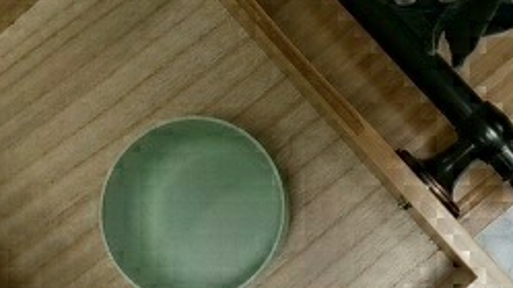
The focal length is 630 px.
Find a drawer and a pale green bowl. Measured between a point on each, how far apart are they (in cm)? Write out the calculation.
Drawer: at (31, 75), depth ≈ 45.1 cm
Pale green bowl: at (194, 210), depth ≈ 42.2 cm
Gap in the image plane ≈ 15.3 cm
Depth gap = 45.1 - 42.2 = 2.9 cm
Total distance = √(gap in the image plane² + depth gap²) = √(15.3² + 2.9²) = 15.6 cm
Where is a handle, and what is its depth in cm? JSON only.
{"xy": [454, 101], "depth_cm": 36.1}
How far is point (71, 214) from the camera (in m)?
0.437
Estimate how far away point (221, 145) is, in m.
0.419
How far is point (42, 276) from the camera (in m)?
0.434
